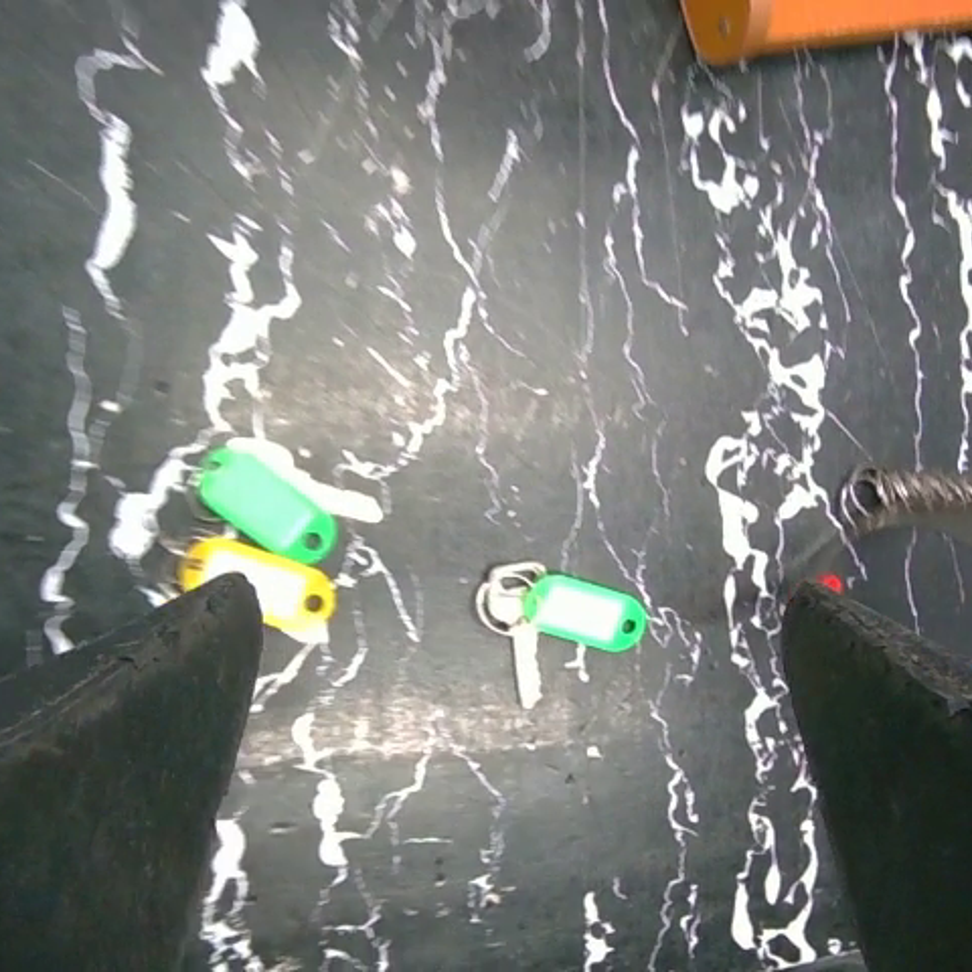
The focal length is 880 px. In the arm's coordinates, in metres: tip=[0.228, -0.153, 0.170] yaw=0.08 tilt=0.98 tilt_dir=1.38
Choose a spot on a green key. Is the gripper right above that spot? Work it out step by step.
Green key: at (248, 495)
Going straight down, the gripper lands at: (357, 567)
Gap right in the image: about -0.035 m
Gap up in the image: about 0.024 m
Image right, in the arm's axes = (cos(yaw), sin(yaw)) = (cos(0.08), sin(0.08)) = (0.997, 0.080)
Image up, in the arm's axes = (-sin(yaw), cos(yaw)) = (-0.080, 0.997)
Move = gap right * image right + gap up * image up = -0.035 * (0.997, 0.080) + 0.024 * (-0.080, 0.997) = (-0.037, 0.021) m
Target = tip + move = (0.228, -0.153) + (-0.037, 0.021) = (0.191, -0.132) m
Length of the move = sqrt((-0.037)^2 + 0.021^2) = 0.043 m
Lined up (within 0.02 m)? 0.043 >= 0.02, so no
